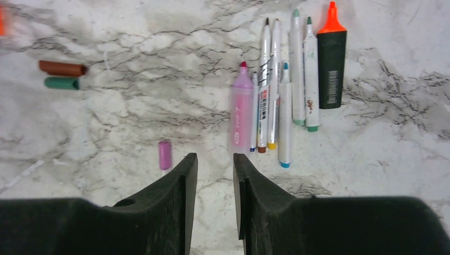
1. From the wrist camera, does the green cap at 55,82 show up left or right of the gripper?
Left, judging by the image.
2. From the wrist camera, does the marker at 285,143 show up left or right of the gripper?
Right, judging by the image.
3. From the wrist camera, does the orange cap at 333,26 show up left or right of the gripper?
Right, judging by the image.
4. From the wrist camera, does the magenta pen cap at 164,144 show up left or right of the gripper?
Left, judging by the image.
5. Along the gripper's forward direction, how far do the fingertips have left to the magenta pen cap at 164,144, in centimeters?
Close to 6.6 cm.
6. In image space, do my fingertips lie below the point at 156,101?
Yes.
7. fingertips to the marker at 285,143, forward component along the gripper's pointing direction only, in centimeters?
6.2 cm from the fingertips.
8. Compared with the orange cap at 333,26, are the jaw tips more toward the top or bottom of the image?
The jaw tips are closer to the bottom edge than the orange cap at 333,26.
